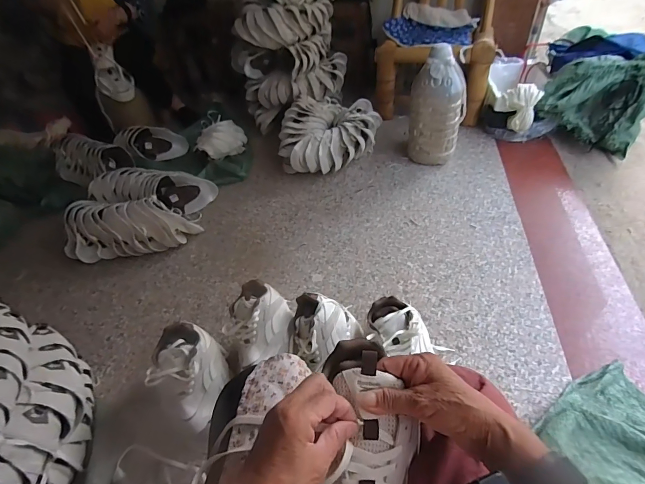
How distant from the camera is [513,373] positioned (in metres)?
0.854

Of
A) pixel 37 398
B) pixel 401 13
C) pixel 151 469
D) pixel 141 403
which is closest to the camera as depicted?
pixel 37 398

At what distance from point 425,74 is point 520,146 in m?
0.558

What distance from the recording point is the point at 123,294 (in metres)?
1.132

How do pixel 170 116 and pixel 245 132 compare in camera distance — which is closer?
pixel 245 132

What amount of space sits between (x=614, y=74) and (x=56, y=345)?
2.016 metres

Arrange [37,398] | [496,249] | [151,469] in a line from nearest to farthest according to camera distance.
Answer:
[37,398] → [151,469] → [496,249]

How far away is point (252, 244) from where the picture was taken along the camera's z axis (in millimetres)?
1237

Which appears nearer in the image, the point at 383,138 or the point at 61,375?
the point at 61,375

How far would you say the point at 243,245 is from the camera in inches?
48.86

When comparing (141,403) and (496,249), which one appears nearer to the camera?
(141,403)

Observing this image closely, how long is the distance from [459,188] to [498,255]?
35.2 centimetres

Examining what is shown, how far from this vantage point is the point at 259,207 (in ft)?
4.551

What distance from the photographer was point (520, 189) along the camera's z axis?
1367 mm

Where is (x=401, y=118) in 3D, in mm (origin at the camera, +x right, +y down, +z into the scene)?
(378, -587, 1732)

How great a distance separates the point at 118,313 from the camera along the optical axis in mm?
1079

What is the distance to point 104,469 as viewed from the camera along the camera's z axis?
29.94 inches

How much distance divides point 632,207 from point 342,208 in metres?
1.017

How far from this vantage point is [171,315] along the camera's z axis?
1.063 m

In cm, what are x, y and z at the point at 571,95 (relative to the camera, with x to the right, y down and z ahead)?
(99.7, -58.5, 145.4)

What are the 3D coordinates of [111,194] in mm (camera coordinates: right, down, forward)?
(-788, -176, 1357)

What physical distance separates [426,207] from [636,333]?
26.33 inches

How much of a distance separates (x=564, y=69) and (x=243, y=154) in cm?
137.4
